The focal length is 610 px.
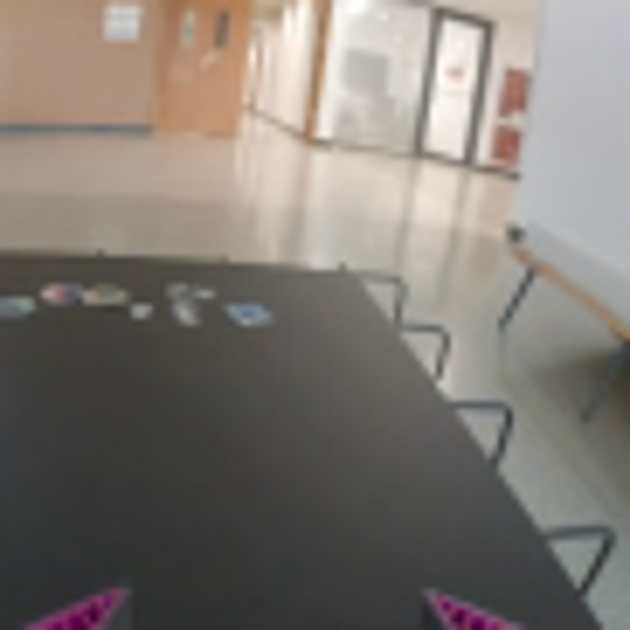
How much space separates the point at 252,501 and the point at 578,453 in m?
1.227

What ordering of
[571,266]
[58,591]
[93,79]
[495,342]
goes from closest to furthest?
[58,591] < [571,266] < [495,342] < [93,79]

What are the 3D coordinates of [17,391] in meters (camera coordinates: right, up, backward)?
(-0.290, -0.070, -0.538)

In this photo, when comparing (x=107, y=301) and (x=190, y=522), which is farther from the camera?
(x=107, y=301)

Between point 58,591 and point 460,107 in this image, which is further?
point 460,107

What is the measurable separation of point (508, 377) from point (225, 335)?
1.298 m

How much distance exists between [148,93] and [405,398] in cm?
661.7

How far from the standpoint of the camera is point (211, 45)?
652.4cm

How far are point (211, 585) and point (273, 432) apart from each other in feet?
0.672

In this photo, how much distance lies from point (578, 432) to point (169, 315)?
47.94 inches

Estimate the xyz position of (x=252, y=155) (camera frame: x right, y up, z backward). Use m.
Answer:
(-0.615, 1.633, -6.021)

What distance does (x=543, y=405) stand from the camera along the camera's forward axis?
5.463 ft

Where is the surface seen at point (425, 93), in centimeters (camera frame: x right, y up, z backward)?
(131.9, 262.3, -674.1)

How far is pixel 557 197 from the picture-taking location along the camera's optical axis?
3.197 m

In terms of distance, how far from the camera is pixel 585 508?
117.6 centimetres

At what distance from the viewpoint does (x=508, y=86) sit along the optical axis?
6.390 m

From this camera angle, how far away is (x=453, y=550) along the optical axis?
423 mm

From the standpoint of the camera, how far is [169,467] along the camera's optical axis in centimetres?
46.9

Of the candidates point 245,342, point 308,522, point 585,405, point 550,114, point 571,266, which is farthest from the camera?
point 550,114

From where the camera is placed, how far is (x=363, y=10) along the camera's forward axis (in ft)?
21.152

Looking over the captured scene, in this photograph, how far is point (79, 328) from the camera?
697mm

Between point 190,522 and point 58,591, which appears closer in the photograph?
point 58,591

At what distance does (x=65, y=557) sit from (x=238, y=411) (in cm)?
24.8
